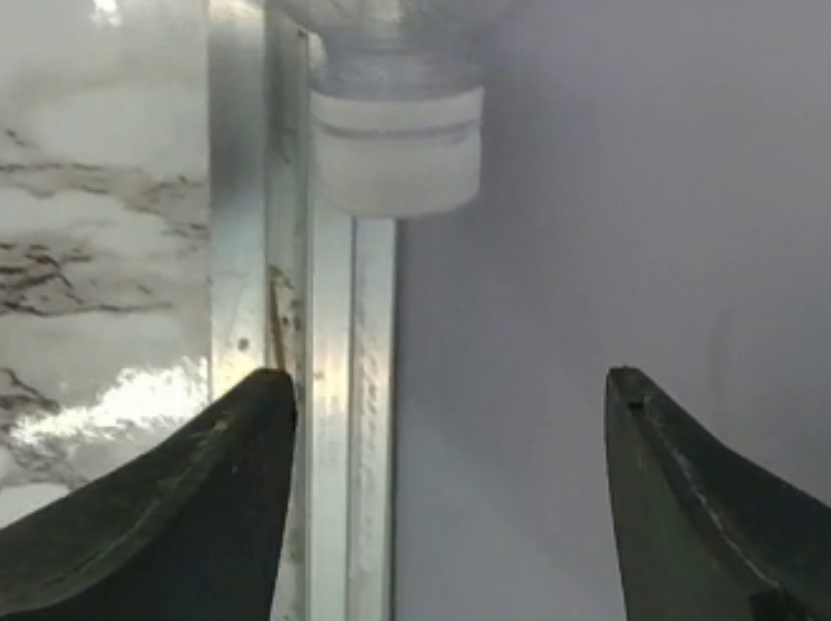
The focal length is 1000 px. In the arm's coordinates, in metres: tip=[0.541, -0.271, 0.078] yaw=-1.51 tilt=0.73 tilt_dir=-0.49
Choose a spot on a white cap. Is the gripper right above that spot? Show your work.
White cap: at (392, 155)
Where the gripper would land: (314, 275)
Offset right in the image: about 0.005 m
Offset up in the image: about 0.031 m
Image right, in the arm's axes = (cos(yaw), sin(yaw)) = (cos(-1.51), sin(-1.51)) = (0.061, -0.998)
Image up, in the arm's axes = (-sin(yaw), cos(yaw)) = (0.998, 0.061)
Move = offset right * image right + offset up * image up = 0.005 * (0.061, -0.998) + 0.031 * (0.998, 0.061) = (0.031, -0.003) m
New position = tip + move = (0.541, -0.271) + (0.031, -0.003) = (0.572, -0.274) m
Length of the move = sqrt(0.031^2 + (-0.003)^2) = 0.031 m
Lined up (within 0.02 m)? 0.031 >= 0.02, so no
